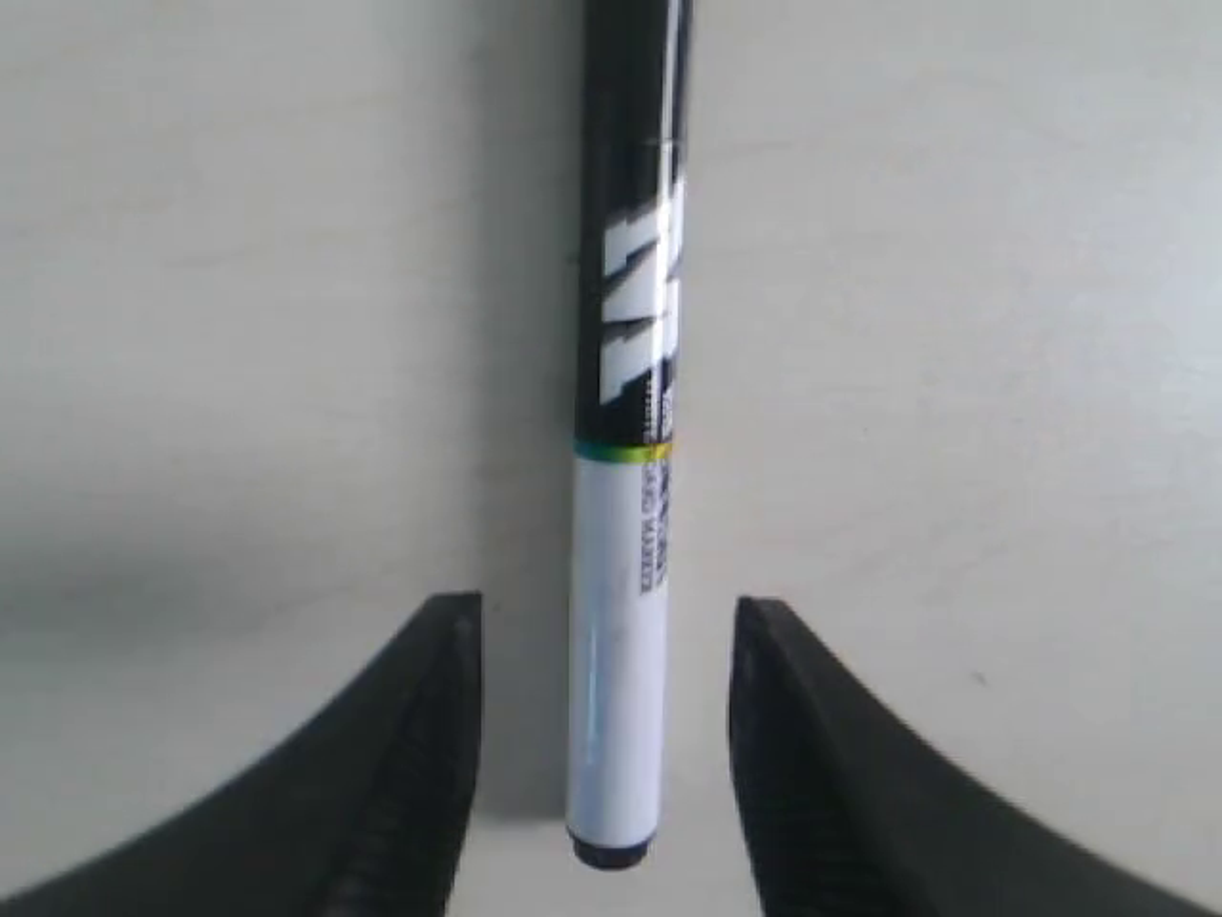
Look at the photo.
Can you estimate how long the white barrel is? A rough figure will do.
My estimate is 6 centimetres.
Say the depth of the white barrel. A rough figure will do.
Estimated at 14 centimetres.
